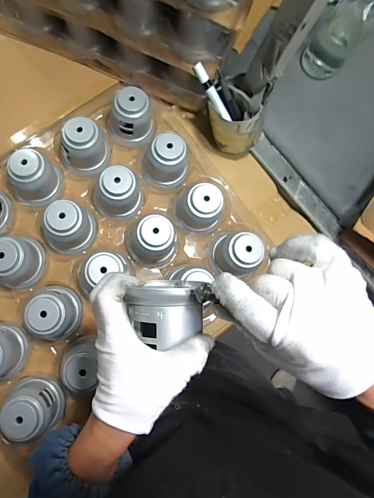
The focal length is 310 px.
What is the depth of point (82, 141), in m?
0.511
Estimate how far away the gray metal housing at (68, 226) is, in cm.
51.7
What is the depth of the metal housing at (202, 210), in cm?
54.0
